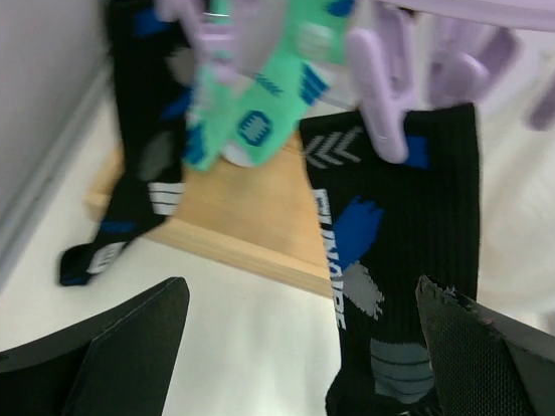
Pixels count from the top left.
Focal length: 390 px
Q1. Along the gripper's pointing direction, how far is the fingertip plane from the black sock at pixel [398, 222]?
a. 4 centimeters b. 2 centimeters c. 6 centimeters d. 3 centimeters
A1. c

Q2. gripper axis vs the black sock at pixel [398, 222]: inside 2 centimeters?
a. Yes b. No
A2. b

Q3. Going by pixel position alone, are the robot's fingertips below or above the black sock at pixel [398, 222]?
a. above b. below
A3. b

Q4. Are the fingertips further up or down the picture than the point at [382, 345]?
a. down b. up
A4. b

